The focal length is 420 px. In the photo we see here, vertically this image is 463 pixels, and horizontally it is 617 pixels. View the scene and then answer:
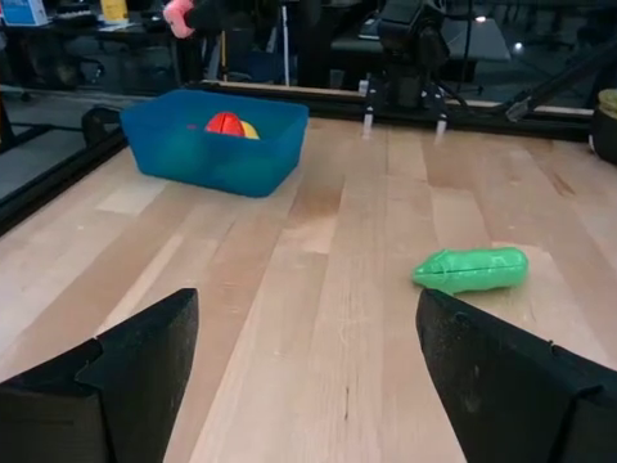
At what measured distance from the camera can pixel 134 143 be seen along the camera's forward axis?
1.438ft

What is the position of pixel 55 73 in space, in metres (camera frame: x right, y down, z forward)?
(-2.133, -1.332, 3.328)

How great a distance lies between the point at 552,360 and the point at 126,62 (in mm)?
3838

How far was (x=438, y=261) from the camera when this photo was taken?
0.32 metres

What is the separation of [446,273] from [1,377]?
29.7 cm

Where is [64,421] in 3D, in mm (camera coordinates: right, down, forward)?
(-29, 23, 47)

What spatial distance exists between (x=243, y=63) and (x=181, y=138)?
7.680 feet

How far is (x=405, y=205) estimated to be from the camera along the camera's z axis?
1.434ft

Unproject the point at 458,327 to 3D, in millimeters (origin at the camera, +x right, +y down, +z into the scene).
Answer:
(31, 20, 89)

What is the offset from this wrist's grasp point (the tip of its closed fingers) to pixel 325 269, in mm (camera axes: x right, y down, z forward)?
(13, 10, 227)

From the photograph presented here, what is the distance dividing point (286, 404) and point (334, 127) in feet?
1.55

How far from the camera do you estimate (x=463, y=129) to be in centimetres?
64.0

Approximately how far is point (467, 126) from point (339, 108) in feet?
0.62

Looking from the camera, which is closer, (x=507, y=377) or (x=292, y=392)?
(x=507, y=377)

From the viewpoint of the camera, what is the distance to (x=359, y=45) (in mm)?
869

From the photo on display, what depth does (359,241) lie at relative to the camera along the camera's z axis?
14.78 inches

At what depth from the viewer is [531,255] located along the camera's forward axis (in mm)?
374

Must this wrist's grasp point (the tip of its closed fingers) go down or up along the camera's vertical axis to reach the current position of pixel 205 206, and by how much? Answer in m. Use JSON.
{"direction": "up", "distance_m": 0.045}

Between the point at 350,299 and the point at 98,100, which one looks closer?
the point at 350,299

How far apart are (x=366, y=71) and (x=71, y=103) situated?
3069mm

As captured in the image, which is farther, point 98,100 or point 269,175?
point 98,100

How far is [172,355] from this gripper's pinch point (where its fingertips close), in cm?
3.9

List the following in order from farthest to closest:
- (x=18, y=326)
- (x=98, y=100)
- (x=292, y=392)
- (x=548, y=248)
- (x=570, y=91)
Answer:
(x=98, y=100)
(x=570, y=91)
(x=548, y=248)
(x=18, y=326)
(x=292, y=392)

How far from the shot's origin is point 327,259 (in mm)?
349

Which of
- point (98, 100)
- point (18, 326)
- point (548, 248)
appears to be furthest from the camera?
point (98, 100)

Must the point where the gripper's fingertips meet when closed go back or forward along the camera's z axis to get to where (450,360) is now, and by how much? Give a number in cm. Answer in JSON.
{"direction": "back", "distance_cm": 1.7}

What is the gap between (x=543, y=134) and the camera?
0.63m
